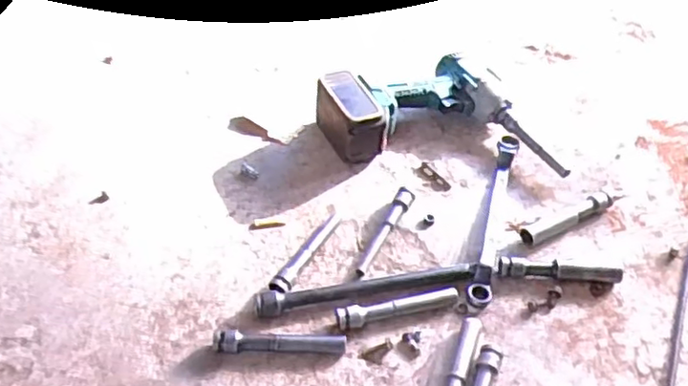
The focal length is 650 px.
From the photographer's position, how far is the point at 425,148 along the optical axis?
33.47 inches

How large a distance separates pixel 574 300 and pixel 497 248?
3.82 inches

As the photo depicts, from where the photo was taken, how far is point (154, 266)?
0.70m

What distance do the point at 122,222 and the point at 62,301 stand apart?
116 mm

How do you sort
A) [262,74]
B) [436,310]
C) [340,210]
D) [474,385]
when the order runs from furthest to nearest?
1. [262,74]
2. [340,210]
3. [436,310]
4. [474,385]

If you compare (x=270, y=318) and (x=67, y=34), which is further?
(x=67, y=34)

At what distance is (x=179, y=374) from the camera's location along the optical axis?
0.61m

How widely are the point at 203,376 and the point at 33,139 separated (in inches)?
17.65

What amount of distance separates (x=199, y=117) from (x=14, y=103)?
0.26m

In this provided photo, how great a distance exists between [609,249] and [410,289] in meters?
0.24

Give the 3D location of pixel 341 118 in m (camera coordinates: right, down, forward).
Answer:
(-0.003, -0.091, 0.795)

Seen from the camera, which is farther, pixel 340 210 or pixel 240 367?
pixel 340 210

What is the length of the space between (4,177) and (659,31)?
101.4 centimetres

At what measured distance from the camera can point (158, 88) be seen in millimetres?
945

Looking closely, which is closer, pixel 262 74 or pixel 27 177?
pixel 27 177

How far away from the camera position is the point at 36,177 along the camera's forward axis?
0.80 metres

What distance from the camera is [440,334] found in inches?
25.55

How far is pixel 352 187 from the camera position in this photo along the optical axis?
2.606 feet

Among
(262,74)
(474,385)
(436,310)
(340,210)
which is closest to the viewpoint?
(474,385)

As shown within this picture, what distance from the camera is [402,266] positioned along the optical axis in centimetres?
71.4

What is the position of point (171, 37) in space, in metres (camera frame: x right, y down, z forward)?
(-0.272, -0.245, 1.017)

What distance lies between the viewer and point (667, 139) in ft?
2.87

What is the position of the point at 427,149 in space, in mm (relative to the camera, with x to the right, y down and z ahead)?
(110, -57, 849)
